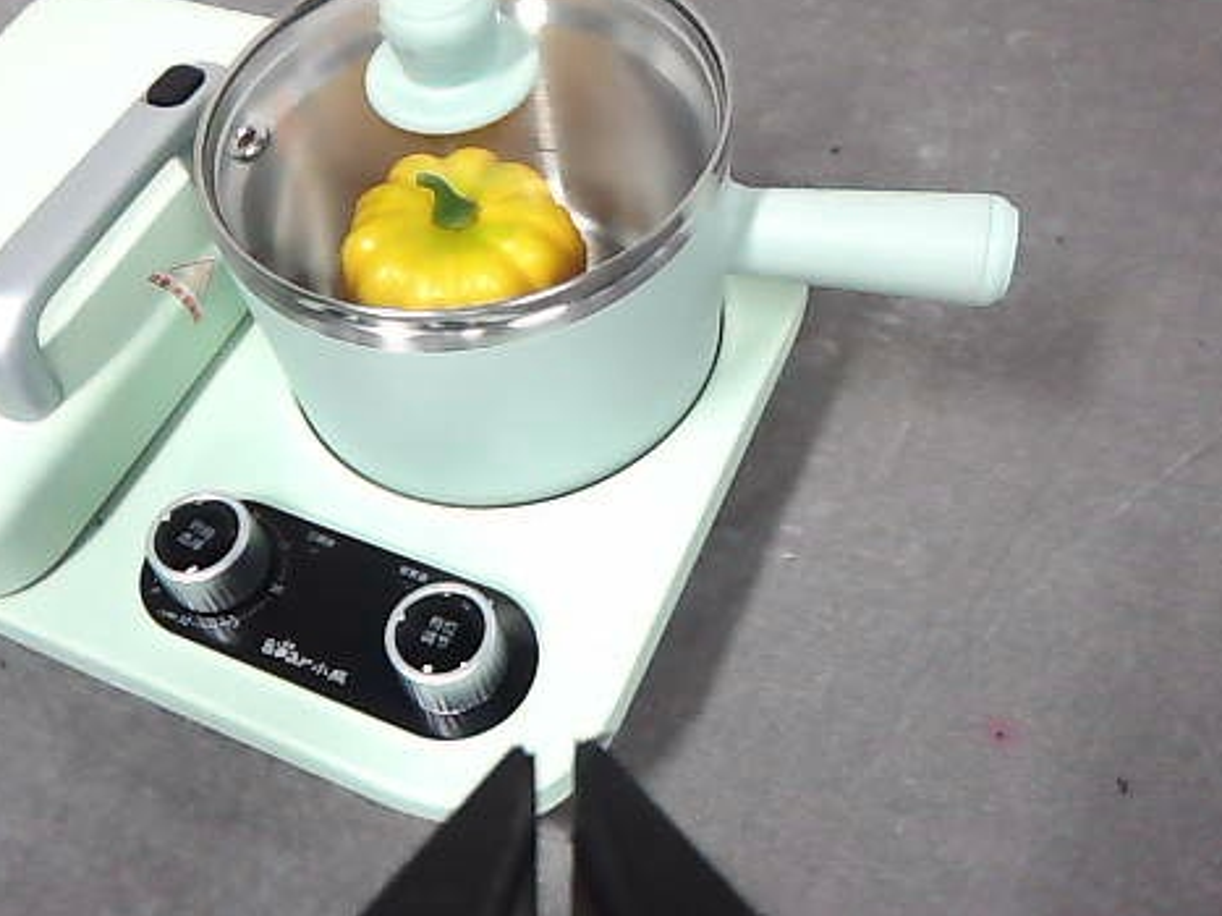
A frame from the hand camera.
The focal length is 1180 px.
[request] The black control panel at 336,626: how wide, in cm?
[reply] 4.9 cm
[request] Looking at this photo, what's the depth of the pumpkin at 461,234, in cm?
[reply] 37.5 cm
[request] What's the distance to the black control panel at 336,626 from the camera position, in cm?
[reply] 35.8 cm
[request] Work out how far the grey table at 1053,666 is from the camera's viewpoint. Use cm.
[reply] 38.7 cm
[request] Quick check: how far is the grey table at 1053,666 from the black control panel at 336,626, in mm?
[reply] 232 mm
